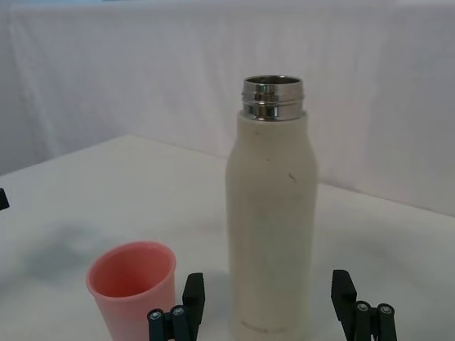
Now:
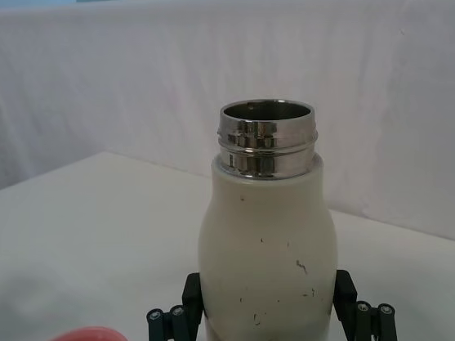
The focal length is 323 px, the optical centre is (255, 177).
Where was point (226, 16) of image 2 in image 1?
[242, 17]
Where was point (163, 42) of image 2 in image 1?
[186, 38]
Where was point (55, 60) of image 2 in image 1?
[88, 53]
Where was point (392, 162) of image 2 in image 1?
[378, 142]
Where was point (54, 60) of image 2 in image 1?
[86, 52]
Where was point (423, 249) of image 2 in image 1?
[403, 215]
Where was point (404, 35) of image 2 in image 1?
[388, 35]
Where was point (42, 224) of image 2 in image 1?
[80, 191]
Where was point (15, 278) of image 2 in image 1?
[65, 228]
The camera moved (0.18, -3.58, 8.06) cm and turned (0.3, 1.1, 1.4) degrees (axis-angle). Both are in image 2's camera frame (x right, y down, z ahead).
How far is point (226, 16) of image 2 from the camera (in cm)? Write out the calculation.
In image 1: (242, 17)
Lens distortion: small
Corrected for the turn = (242, 17) rotated by (-0.3, -1.1, -1.4) degrees = (232, 19)
Parallax in x = 232 - 226 = 6 px, too small to triangulate
Estimated depth ≈ 43.6 cm
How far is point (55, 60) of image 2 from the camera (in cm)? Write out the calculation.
In image 1: (88, 53)
Lens distortion: small
Corrected for the turn = (88, 53) rotated by (-0.3, -1.1, -1.4) degrees = (77, 58)
Parallax in x = 77 - 55 = 22 px
Pixels from centre = 77 - 255 = -178 px
Depth = (focal length × move right - pixels from centre × move ahead) / parallax = (323 × 0.18 - (-178) × 8.06) / 22 = (58.14 - (-1434.68)) / 22 = 1492.82 / 22 = 67.9 cm
